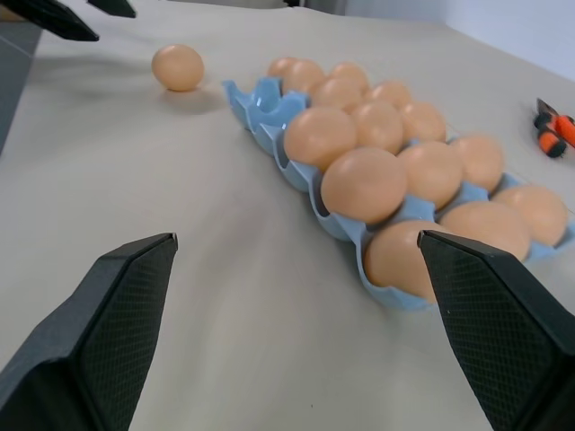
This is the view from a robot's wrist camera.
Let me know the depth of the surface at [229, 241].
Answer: 8.0 inches
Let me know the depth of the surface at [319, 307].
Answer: 7.1 inches
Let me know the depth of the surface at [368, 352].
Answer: 6.4 inches
